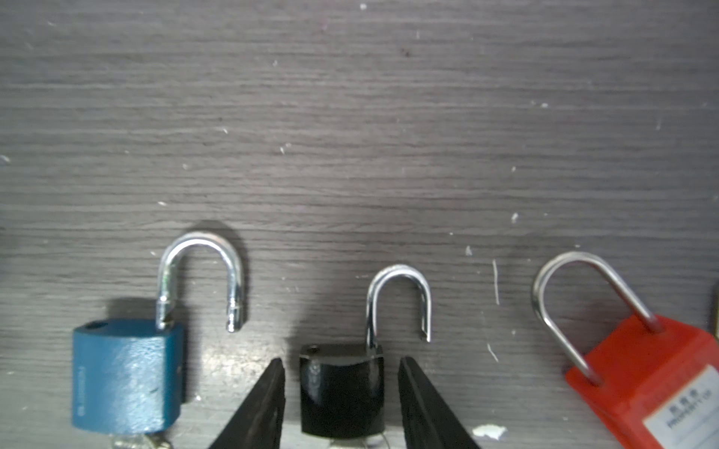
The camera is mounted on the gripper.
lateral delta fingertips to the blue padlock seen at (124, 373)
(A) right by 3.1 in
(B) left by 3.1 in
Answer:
B
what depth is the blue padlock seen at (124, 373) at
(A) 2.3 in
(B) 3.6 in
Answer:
B
